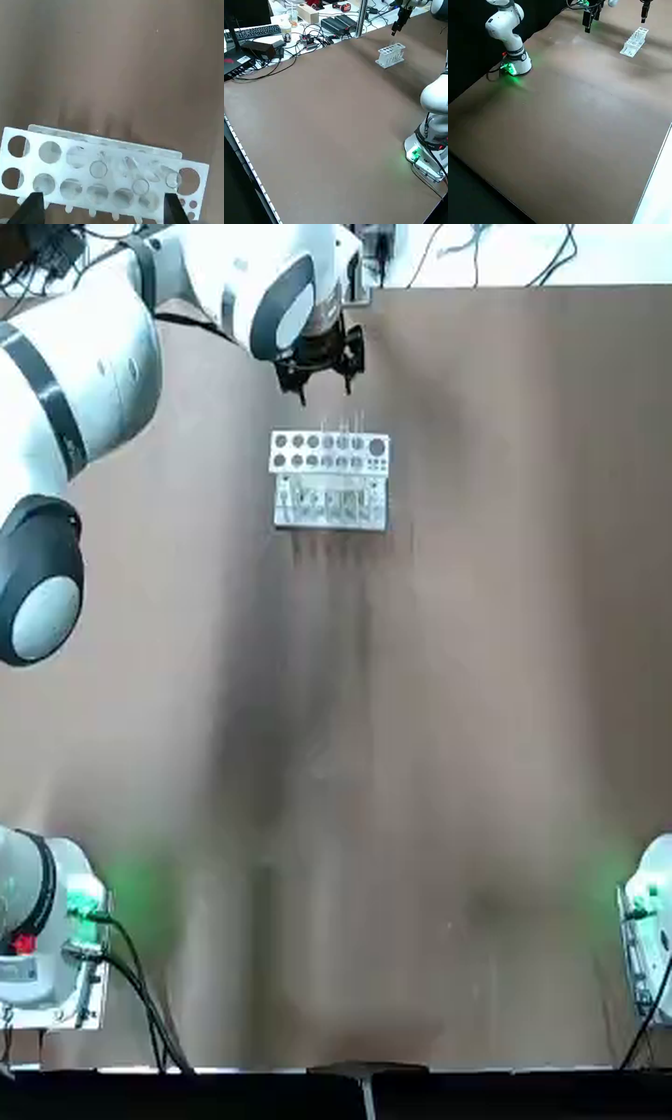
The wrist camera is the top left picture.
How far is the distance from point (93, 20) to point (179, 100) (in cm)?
16.8

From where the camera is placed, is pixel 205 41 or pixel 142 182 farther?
pixel 205 41

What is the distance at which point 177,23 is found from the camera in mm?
365

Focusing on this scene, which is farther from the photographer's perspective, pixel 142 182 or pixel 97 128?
pixel 97 128

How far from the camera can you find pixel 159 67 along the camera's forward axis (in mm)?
362

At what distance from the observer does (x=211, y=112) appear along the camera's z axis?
0.36m

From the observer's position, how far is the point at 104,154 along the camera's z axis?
0.861 ft

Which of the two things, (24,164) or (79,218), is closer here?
(24,164)

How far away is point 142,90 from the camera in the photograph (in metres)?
0.36

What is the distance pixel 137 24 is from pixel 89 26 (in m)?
0.07

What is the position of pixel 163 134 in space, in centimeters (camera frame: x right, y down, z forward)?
(7.5, 3.3, 36.1)

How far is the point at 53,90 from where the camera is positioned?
1.162 feet

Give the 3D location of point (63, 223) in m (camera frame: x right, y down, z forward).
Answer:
(-0.069, 0.160, 0.352)

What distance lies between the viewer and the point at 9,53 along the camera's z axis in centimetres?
35.2

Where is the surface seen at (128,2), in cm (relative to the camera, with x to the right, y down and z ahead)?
(2.5, -15.9, 36.2)

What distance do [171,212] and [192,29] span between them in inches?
12.39

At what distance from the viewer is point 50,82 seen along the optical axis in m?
0.35

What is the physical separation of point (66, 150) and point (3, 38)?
202 millimetres

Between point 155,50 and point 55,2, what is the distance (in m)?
0.16

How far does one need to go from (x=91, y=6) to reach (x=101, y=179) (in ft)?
0.80

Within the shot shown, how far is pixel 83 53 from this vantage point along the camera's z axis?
1.172 ft
